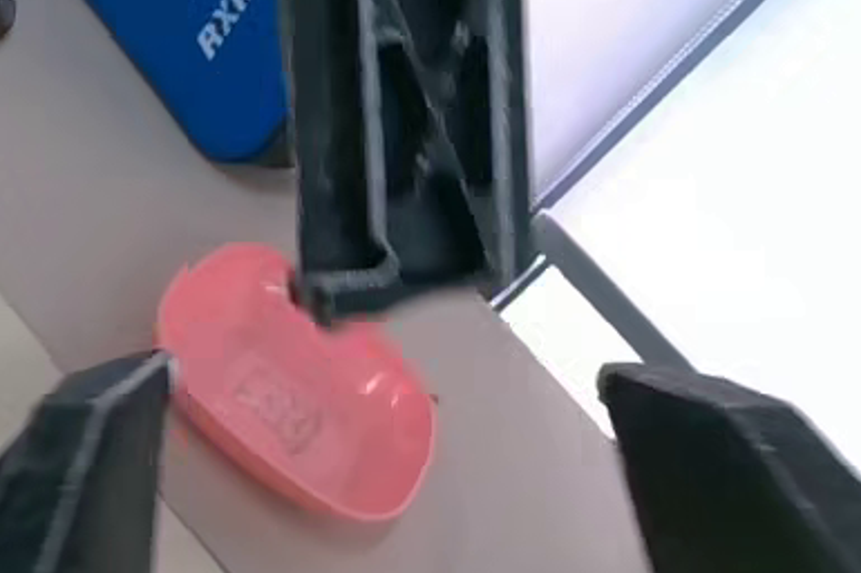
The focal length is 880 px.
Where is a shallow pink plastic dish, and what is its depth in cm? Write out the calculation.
Position in the image: (298, 392)
Edges: (166, 291), (422, 483)
Size in the image = sqrt((422 - 166)^2 + (483 - 291)^2) = 320 px
True size ≈ 15.2 cm
Distance = focal length * true size / size in the image = 880 * 15.2 / 320 = 41.8 cm
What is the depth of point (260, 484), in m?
0.385
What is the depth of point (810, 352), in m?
0.809
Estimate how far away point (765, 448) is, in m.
0.072
